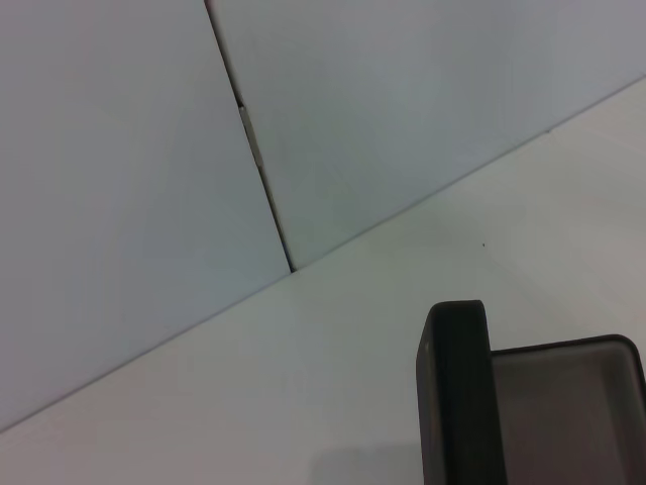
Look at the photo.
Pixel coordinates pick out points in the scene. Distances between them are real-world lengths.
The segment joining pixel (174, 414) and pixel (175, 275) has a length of 0.09 meters.
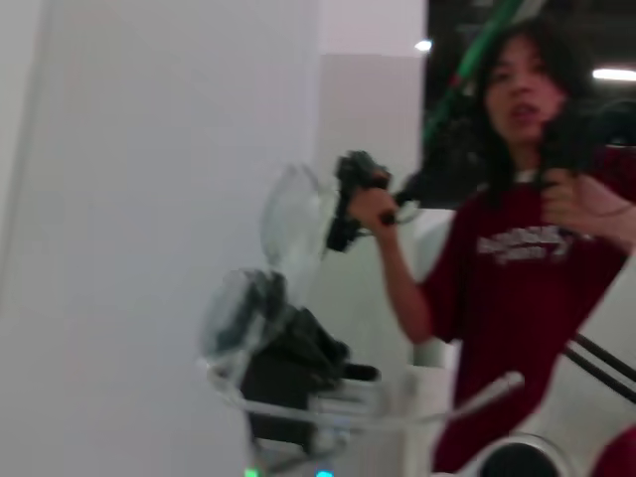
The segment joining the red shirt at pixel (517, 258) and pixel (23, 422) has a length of 0.78 meters.
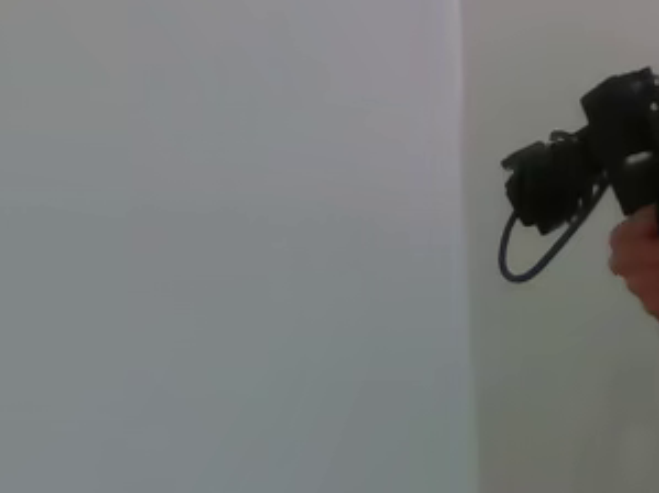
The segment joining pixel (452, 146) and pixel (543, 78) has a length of 0.95 meters.
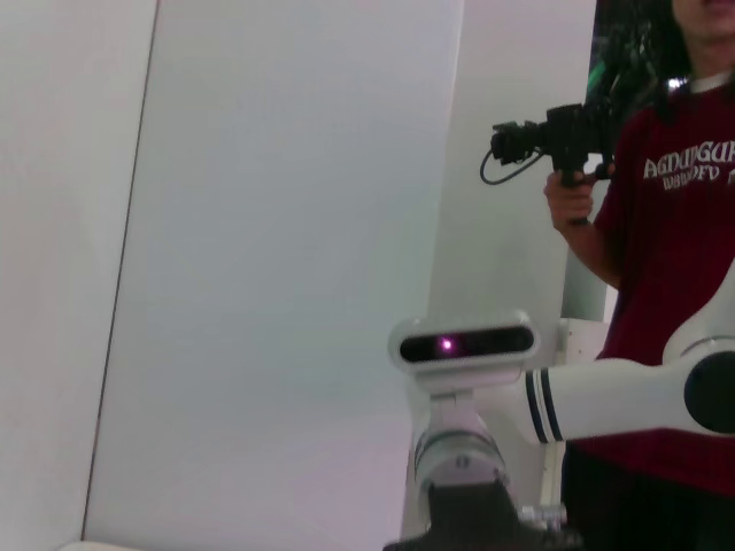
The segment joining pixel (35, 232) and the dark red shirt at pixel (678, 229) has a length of 0.86 meters.
